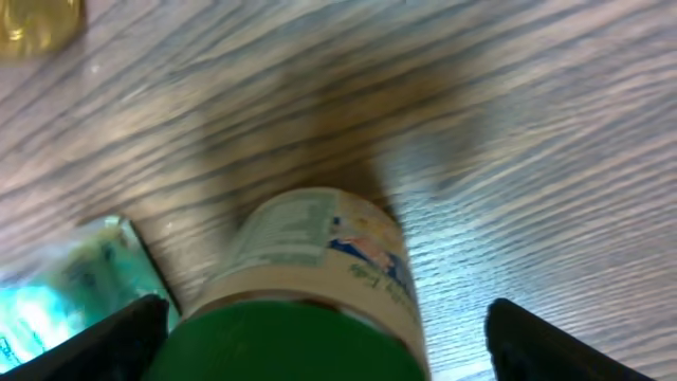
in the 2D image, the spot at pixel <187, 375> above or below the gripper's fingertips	below
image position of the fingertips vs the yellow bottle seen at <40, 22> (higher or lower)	lower
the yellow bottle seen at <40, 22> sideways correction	9.4 cm to the left
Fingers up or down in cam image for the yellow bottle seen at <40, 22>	up
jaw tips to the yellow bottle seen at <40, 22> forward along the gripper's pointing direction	4.8 cm
